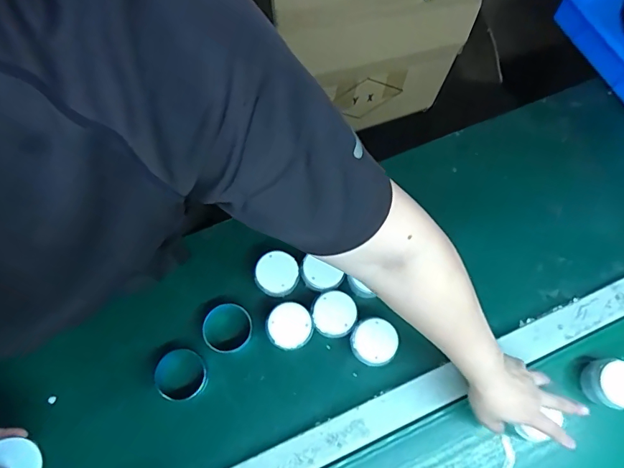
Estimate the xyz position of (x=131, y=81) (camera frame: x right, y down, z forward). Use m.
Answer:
(-0.078, -0.066, 0.192)

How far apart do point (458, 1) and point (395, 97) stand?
264 millimetres

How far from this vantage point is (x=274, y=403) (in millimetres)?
645

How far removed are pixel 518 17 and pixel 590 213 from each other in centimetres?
81.7

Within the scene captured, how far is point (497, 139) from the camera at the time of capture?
814 mm

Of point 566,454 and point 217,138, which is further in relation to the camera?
point 566,454

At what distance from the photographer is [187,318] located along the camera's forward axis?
0.680 meters

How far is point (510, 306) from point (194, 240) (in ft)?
1.676

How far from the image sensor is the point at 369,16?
31.79 inches

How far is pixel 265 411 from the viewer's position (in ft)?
2.104

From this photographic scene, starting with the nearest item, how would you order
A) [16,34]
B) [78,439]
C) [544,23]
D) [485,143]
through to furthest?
1. [16,34]
2. [78,439]
3. [485,143]
4. [544,23]

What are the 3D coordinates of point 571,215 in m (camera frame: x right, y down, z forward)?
(0.449, -0.032, 0.769)

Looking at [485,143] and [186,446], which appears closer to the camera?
[186,446]

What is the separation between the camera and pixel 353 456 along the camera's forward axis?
633 millimetres

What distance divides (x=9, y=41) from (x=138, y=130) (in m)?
0.057

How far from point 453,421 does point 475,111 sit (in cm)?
86.1

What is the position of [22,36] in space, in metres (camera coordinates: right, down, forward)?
(-0.113, -0.077, 0.173)

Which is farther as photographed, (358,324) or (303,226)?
(358,324)

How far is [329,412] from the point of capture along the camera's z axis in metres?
0.637

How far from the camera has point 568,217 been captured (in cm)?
76.7

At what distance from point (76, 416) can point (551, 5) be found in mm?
1438

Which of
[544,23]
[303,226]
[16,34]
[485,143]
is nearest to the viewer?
[16,34]

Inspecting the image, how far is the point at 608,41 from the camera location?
80.8cm
